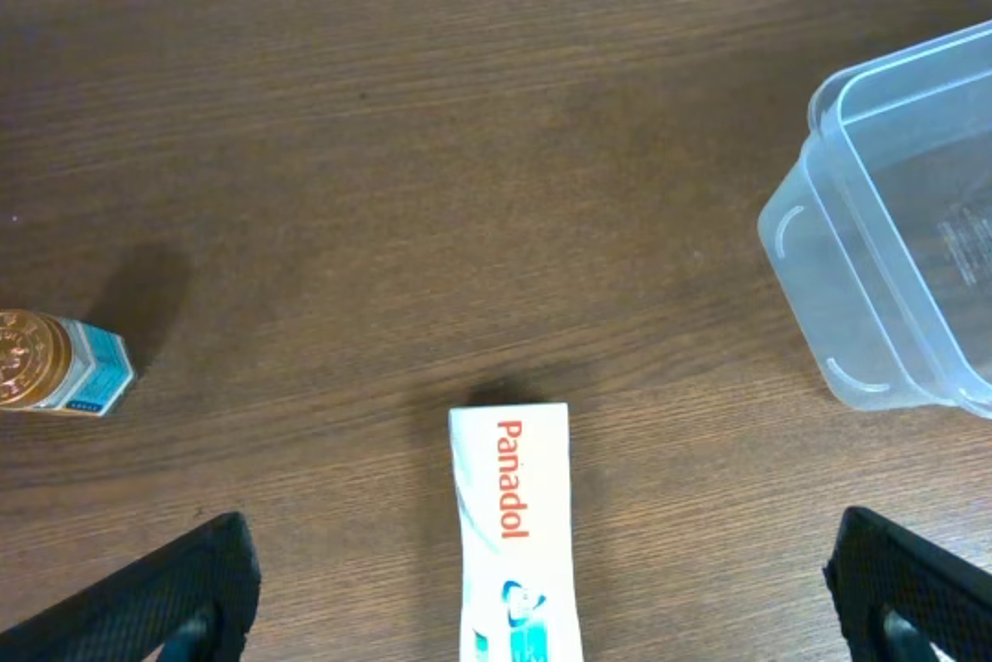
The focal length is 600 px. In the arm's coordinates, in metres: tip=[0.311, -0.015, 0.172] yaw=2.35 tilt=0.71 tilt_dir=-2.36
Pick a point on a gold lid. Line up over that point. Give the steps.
Gold lid: pixel (15, 346)
Where the gripper would land: (547, 511)
Gap right in the picture: about -0.209 m
Gap up in the picture: about 0.060 m
Picture right, in the arm's axes = (cos(yaw), sin(yaw)) = (cos(2.35), sin(2.35)) = (-0.703, 0.711)
Picture up, in the arm's axes = (-sin(yaw), cos(yaw)) = (-0.711, -0.703)
Move = gap right * picture right + gap up * picture up = -0.209 * (-0.703, 0.711) + 0.060 * (-0.711, -0.703) = (0.104, -0.191) m
New position = tip + move = (0.311, -0.015) + (0.104, -0.191) = (0.415, -0.206) m
Distance to move = sqrt(0.104^2 + (-0.191)^2) = 0.217 m
Lined up before the move (within 0.02 m)? 0.217 >= 0.02, so no
